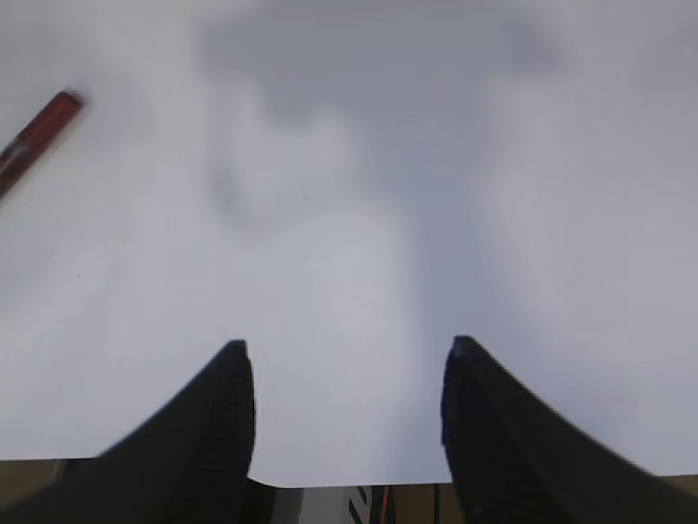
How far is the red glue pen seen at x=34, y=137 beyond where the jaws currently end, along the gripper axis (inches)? 6.8 inches
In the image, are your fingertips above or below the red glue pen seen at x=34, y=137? below
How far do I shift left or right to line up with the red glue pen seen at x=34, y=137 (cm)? 15.4 centimetres to the left
